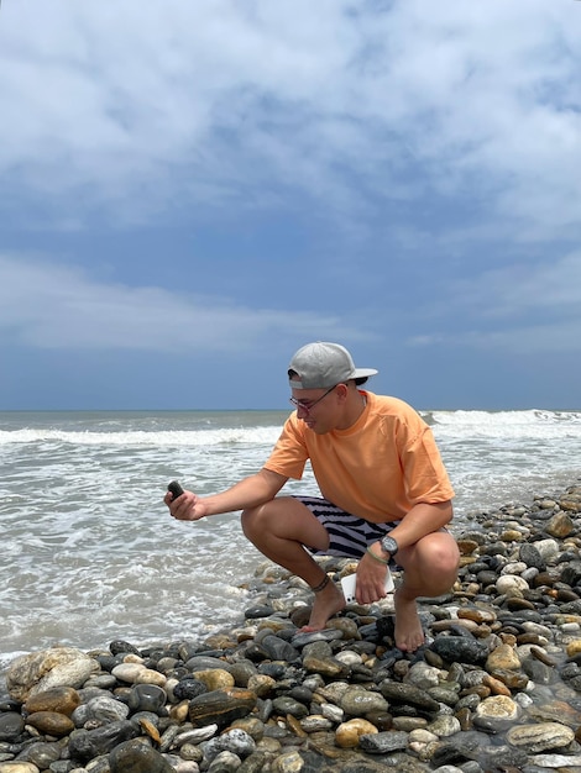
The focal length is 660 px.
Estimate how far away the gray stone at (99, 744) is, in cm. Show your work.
Opposite edges: (70, 755), (137, 725)
True size ~ 30.9 cm
Size in the image = sqrt((137 - 70)**2 + (755 - 725)**2) = 73 px
Depth = focal length * true size / size in the image = 660 * 30.9 / 73 = 279.4 cm
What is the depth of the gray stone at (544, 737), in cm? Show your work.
Opposite edges: (507, 741), (574, 734)
True size ~ 27.2 cm
Size in the image = sqrt((574 - 507)**2 + (741 - 734)**2) = 67 px
Depth = focal length * true size / size in the image = 660 * 27.2 / 67 = 267.9 cm
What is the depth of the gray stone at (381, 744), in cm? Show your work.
Opposite edges: (359, 747), (408, 738)
True size ~ 20.3 cm
Size in the image = sqrt((408 - 359)**2 + (747 - 738)**2) = 50 px
Depth = focal length * true size / size in the image = 660 * 20.3 / 50 = 268.0 cm
